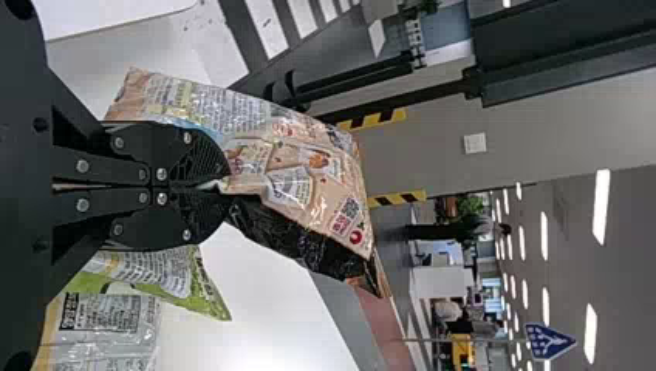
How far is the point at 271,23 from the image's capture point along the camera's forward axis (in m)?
2.34

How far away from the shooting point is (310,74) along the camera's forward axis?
290.5 cm

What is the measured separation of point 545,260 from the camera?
684.0 cm

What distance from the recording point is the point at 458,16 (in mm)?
12937

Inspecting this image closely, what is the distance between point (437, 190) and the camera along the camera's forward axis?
2.30 m

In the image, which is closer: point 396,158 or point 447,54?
point 396,158

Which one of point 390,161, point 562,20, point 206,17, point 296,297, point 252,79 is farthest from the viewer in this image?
point 390,161

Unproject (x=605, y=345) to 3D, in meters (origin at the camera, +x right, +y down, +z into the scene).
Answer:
(3.943, 2.343, 4.830)

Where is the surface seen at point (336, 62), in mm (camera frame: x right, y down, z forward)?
(36, -1345, 3713)

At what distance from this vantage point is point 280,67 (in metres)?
2.40

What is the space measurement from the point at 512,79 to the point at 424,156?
108.1 cm

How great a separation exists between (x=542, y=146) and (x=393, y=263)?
10.808ft

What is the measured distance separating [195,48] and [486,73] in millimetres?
1261

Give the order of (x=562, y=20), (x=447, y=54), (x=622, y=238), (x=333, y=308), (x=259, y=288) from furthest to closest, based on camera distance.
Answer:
(x=447, y=54), (x=622, y=238), (x=333, y=308), (x=562, y=20), (x=259, y=288)

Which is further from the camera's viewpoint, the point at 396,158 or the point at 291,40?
the point at 291,40

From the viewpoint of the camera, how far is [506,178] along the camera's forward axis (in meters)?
2.14

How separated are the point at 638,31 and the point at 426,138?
116.8 cm

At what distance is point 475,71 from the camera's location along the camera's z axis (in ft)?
3.92

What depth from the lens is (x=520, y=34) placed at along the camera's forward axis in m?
1.16

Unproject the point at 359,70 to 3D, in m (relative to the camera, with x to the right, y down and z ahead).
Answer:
(0.190, -0.819, 2.415)

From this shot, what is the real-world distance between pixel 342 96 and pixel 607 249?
395.4 cm

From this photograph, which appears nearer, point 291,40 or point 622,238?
point 291,40

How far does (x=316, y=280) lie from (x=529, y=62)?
1.85 m
